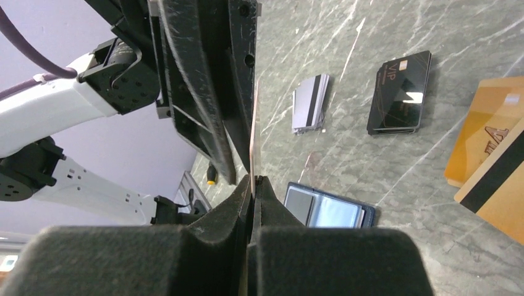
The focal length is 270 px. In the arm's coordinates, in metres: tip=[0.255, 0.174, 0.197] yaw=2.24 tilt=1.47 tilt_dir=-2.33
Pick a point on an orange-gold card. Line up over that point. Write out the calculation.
Orange-gold card: pixel (495, 113)
Going straight down, the gripper lands at: (428, 228)
Gap right in the image ~ 0.084 m
Gap up in the image ~ 0.075 m
Image right, in the arm's axes = (cos(yaw), sin(yaw)) = (cos(2.24), sin(2.24)) = (-0.620, 0.784)
Image up, in the arm's axes = (-sin(yaw), cos(yaw)) = (-0.784, -0.620)
Move = gap right * image right + gap up * image up = 0.084 * (-0.620, 0.784) + 0.075 * (-0.784, -0.620) = (-0.111, 0.019) m
Goal = tip + move = (0.255, 0.174) + (-0.111, 0.019) = (0.144, 0.193) m
Length of the move = sqrt((-0.111)**2 + 0.019**2) = 0.113 m
Already lined up (within 0.02 m)? 0.113 >= 0.02, so no
